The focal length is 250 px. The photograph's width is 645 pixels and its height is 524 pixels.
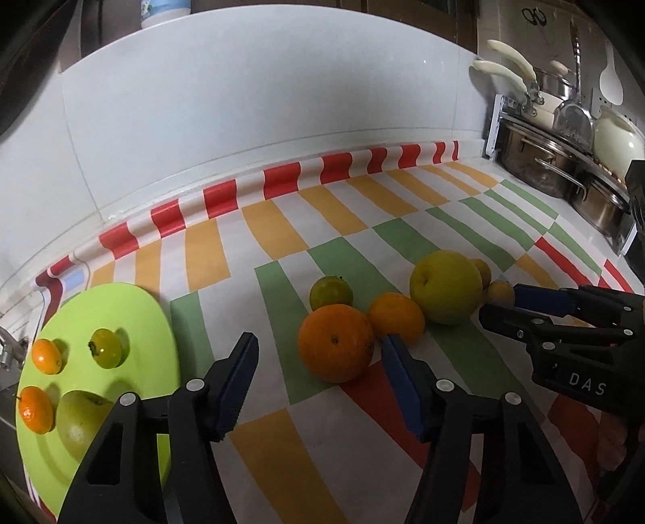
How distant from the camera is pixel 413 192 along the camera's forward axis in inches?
11.46

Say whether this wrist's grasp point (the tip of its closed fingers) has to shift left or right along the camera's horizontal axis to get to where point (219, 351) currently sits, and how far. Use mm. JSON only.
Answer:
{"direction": "left", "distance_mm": 65}

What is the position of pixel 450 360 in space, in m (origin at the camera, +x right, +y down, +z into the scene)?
(0.083, 0.055, 0.134)

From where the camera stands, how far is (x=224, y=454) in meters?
0.100

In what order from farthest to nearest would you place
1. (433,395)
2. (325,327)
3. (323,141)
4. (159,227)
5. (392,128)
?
(392,128) → (323,141) → (159,227) → (325,327) → (433,395)

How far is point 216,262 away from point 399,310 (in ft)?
0.522

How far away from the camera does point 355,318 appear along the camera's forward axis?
0.407 ft

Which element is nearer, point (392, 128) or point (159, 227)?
point (159, 227)

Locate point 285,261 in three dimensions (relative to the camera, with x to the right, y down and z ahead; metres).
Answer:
(-0.028, -0.011, 0.206)

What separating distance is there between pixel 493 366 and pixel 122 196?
1.253 ft

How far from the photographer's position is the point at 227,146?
241 mm

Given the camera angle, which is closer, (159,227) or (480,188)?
(159,227)

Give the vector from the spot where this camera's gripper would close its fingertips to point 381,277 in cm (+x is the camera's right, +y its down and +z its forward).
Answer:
(4.8, -3.3, 5.8)

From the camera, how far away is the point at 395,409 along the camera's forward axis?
117 millimetres

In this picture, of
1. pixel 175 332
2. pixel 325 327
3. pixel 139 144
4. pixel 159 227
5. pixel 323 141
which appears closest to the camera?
pixel 325 327

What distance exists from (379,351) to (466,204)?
244 millimetres

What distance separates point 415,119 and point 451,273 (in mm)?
331

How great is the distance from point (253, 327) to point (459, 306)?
0.436 ft

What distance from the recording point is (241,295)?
181 millimetres

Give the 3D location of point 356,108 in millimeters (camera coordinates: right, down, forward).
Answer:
(49, -224, 278)

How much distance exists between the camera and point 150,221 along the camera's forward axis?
22.1 centimetres

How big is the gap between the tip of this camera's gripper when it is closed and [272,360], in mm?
36

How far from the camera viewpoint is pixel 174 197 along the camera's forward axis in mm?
230

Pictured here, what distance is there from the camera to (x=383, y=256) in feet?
0.674

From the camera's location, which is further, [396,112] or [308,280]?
[396,112]

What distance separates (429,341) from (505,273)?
118 mm

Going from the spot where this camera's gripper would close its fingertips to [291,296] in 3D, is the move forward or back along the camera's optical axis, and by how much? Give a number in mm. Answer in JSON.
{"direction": "forward", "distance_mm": 48}
